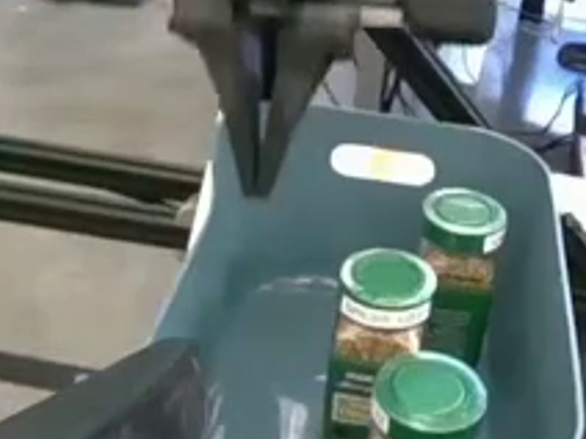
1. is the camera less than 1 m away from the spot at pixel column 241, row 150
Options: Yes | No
Yes
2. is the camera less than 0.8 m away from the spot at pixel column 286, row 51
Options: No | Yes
Yes
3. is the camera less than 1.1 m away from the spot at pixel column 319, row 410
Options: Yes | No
Yes
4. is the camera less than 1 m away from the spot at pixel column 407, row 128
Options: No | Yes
Yes
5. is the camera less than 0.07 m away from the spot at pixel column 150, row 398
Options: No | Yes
No
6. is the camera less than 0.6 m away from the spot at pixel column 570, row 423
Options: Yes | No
Yes
